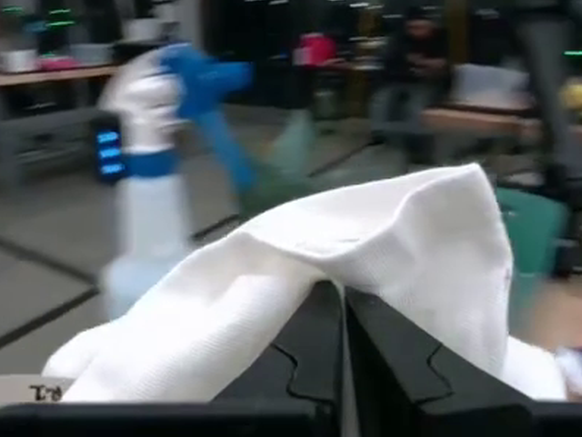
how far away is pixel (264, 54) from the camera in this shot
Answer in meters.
5.246 m
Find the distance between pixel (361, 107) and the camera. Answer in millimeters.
4580 mm
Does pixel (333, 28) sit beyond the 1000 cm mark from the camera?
no
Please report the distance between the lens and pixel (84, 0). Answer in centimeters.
387.5 cm
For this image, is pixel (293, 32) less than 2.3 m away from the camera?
no
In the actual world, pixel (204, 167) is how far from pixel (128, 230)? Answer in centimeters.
380.3 cm
